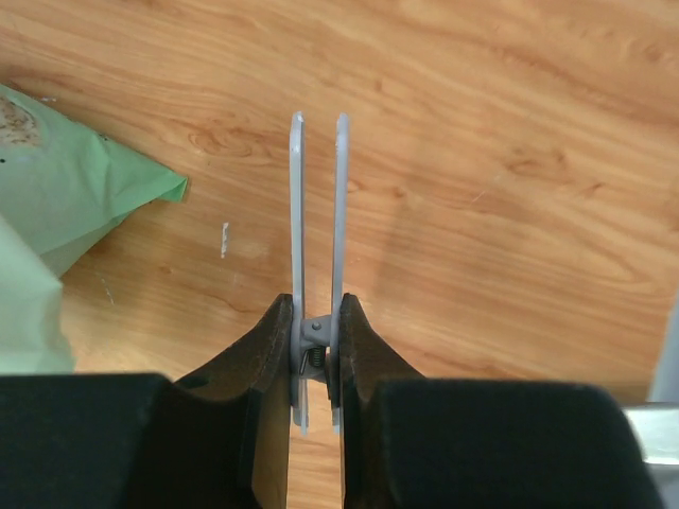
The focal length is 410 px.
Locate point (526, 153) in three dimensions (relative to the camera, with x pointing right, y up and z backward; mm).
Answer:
(154, 80, -333)

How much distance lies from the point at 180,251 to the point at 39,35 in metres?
0.18

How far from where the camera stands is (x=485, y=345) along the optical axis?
1.079 feet

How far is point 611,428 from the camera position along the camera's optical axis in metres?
0.03

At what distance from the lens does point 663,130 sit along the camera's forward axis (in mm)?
348

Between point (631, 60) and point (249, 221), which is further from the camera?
point (631, 60)

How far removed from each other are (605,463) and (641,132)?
0.41m

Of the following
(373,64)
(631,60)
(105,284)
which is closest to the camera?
(105,284)

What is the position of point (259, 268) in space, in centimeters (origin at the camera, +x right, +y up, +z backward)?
(-5.7, -1.3, -30.6)

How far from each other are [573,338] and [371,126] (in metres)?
0.24

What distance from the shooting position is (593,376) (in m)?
0.34

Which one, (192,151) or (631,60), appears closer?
(192,151)

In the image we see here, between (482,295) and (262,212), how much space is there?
7.24 inches

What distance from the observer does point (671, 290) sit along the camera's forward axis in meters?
0.35

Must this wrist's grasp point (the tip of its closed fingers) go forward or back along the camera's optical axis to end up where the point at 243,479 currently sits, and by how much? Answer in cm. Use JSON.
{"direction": "back", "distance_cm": 8.4}

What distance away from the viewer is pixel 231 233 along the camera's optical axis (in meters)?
0.30

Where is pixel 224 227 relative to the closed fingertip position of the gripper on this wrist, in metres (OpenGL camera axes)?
(-0.076, 0.037, -0.154)

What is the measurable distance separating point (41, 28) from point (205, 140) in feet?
0.44

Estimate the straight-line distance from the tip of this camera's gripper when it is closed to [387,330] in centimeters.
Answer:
18.1

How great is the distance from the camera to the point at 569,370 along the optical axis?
33.9cm

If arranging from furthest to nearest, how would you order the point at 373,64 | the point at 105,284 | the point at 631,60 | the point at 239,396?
the point at 631,60 → the point at 373,64 → the point at 105,284 → the point at 239,396

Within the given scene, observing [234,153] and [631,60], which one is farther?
[631,60]

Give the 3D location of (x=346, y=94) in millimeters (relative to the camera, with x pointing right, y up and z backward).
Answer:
(8, 120, -314)

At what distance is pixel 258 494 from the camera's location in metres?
0.07

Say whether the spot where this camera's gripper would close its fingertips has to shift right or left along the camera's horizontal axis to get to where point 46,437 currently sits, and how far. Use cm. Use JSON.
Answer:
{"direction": "left", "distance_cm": 1.6}

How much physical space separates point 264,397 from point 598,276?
0.36 meters

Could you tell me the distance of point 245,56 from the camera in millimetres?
304
